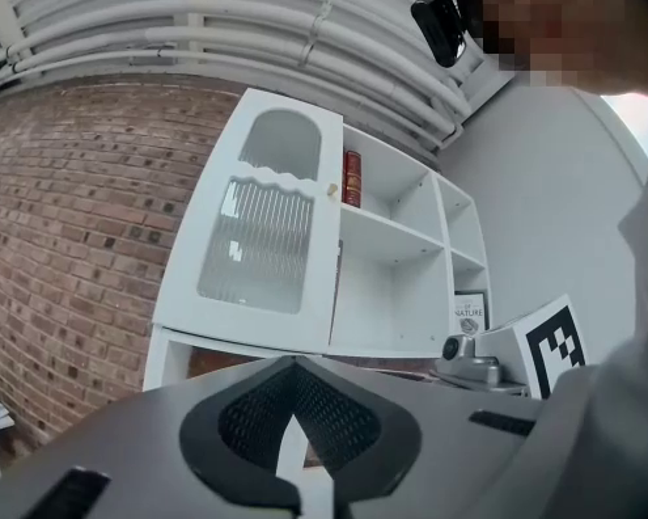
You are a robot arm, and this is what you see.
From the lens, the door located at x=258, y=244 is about 34 cm away.
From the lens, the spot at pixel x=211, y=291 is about 29 cm away.
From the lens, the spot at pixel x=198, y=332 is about 26 cm away.
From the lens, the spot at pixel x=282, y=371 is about 9 cm away.
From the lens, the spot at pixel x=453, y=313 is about 53 cm away.
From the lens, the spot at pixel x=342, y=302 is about 65 cm away.
